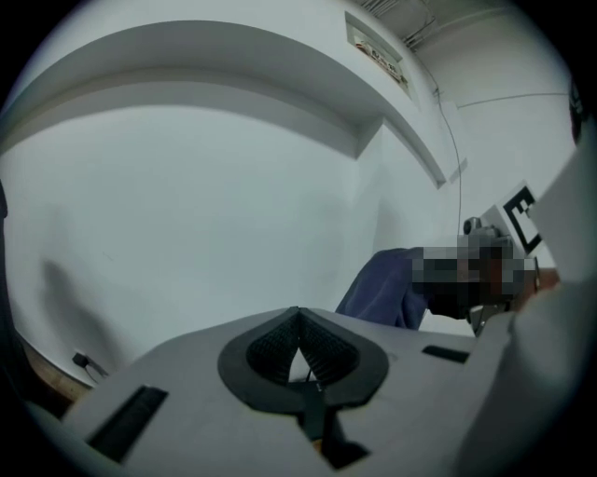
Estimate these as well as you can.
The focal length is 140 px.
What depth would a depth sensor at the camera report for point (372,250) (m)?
0.398 m
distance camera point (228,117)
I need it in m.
0.272 m
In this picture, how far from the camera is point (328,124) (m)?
0.386 m
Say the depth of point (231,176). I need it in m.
0.308 m
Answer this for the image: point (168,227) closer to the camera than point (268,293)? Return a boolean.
true
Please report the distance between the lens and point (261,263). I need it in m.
0.371 m
